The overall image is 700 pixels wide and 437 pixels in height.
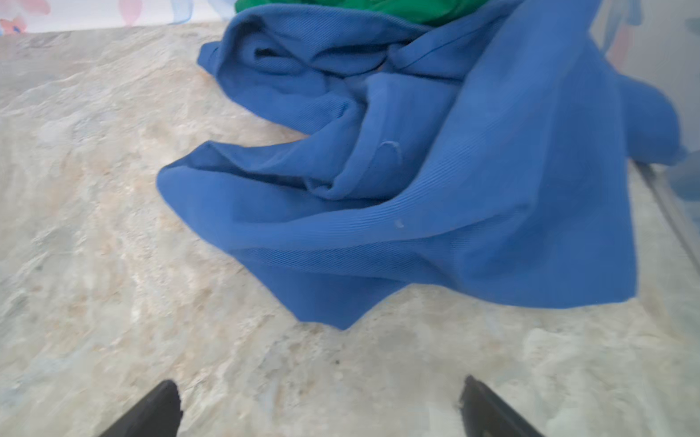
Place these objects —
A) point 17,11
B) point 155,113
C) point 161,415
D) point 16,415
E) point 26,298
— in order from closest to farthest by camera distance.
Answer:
point 161,415, point 16,415, point 26,298, point 155,113, point 17,11

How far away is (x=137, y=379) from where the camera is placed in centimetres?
19.0

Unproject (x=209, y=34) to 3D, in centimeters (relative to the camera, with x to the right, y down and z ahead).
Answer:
(-18.2, -22.1, 37.5)

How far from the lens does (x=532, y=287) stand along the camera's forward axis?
20.9 centimetres

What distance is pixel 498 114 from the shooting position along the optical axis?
0.518 feet

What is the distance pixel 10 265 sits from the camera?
0.734ft

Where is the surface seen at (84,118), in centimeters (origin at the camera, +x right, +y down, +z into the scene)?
(-28.8, -10.1, 30.3)

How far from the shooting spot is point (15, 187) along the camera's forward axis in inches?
10.20

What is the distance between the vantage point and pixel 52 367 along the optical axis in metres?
0.191

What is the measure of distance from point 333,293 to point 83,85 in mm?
376

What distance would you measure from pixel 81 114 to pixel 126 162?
0.098 m

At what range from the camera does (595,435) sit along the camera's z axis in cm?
19.1

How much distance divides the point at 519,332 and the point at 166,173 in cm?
27.7

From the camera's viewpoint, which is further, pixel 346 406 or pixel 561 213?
pixel 561 213

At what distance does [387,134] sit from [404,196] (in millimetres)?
61

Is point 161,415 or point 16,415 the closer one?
point 161,415

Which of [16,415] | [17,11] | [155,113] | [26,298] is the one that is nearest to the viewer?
[16,415]

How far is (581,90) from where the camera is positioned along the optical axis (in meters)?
0.228

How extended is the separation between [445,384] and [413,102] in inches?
6.84

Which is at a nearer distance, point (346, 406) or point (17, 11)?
point (346, 406)

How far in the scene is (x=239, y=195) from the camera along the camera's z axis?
185mm

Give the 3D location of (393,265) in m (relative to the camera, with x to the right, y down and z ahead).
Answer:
(0.028, 0.030, 0.207)

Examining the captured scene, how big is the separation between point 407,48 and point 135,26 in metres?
0.412
